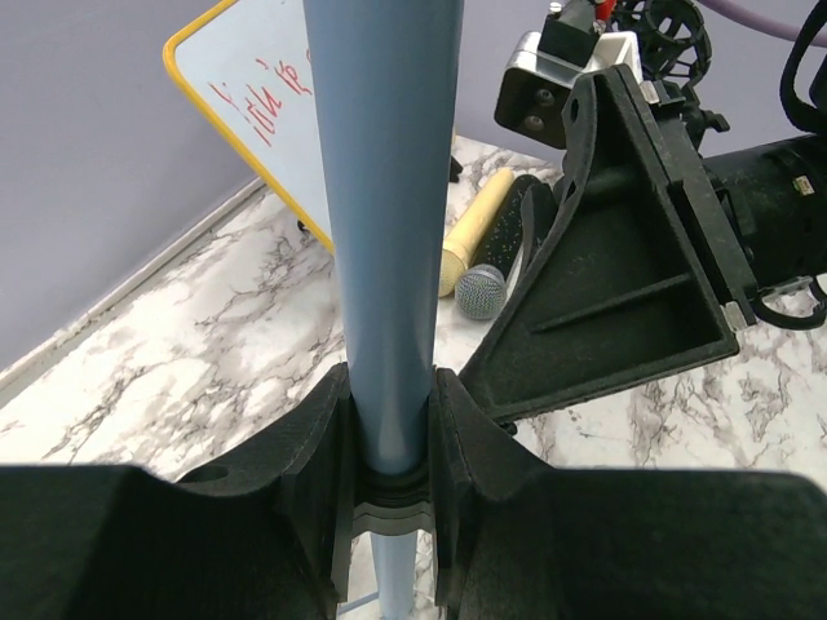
left or right: which way should the whiteboard located at (239, 61) move to be centred horizontally in the shot?
Right.

Moving the cream microphone located at (463, 238) toward the whiteboard located at (239, 61): is that a move to the left or to the right in this view?
Left.

The cream microphone located at (463, 238) remains still. In the picture, must the whiteboard located at (239, 61) travel down or up to get to it?
Down.

